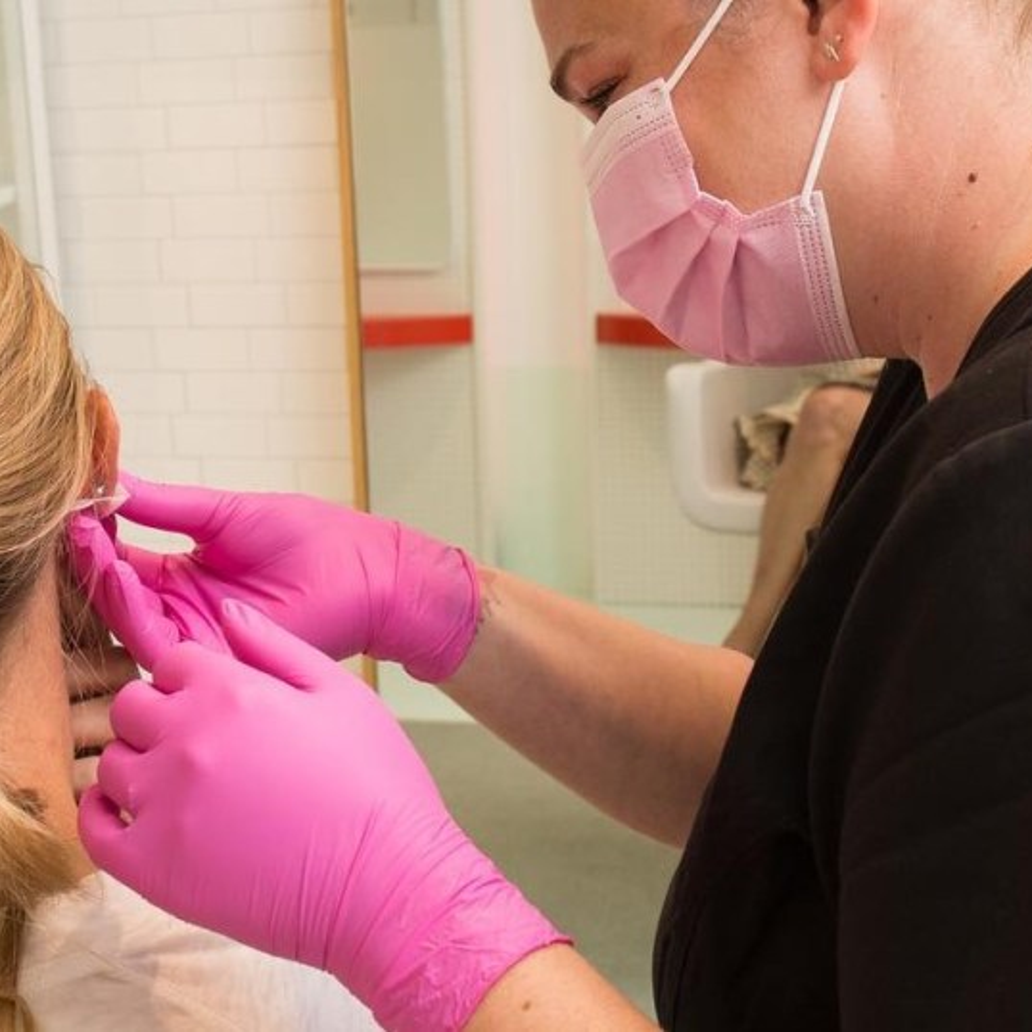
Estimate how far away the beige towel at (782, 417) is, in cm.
256.8
